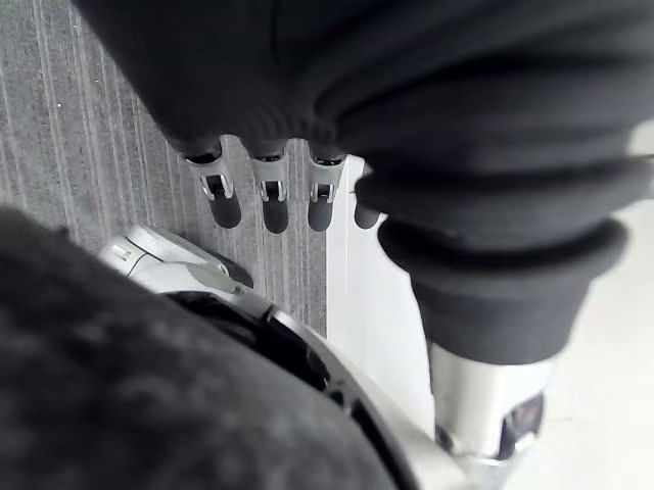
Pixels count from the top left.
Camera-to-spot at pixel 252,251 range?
613 mm
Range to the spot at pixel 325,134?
71 mm
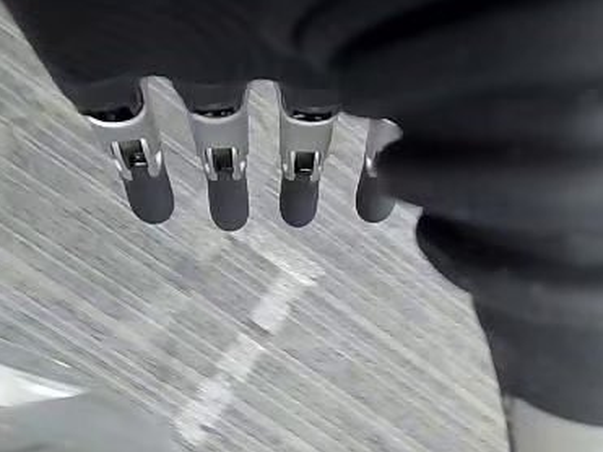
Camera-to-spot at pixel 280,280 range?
648 mm
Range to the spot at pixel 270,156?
707 mm
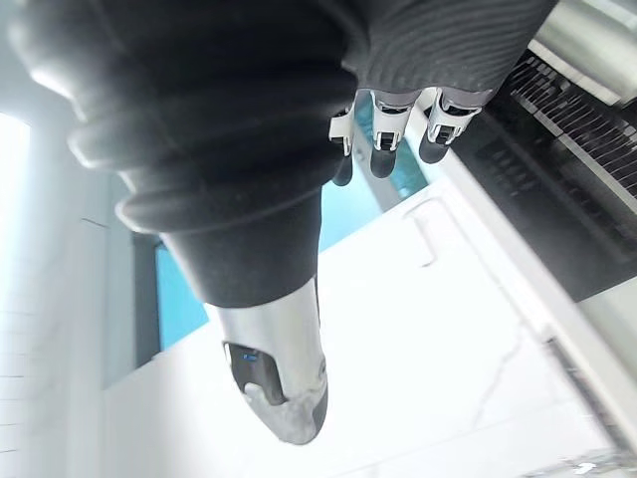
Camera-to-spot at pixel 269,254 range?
61 mm
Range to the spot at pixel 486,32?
65 mm
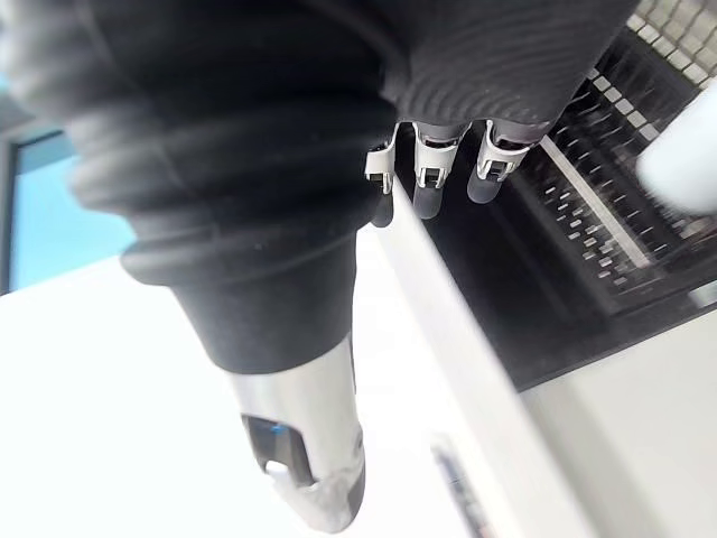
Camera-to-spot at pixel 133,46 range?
38 mm
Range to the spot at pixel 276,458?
66 mm
